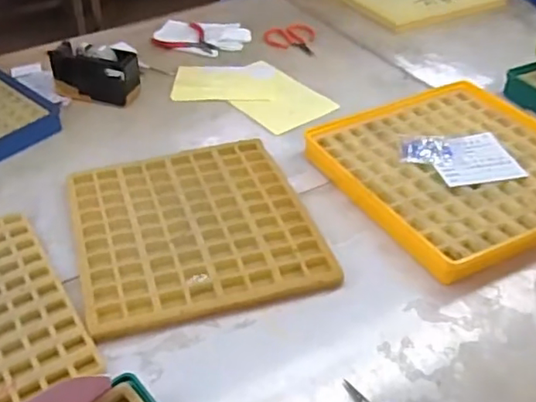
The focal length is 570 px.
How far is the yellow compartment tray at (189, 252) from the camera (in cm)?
65.5
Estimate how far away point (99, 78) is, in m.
0.859
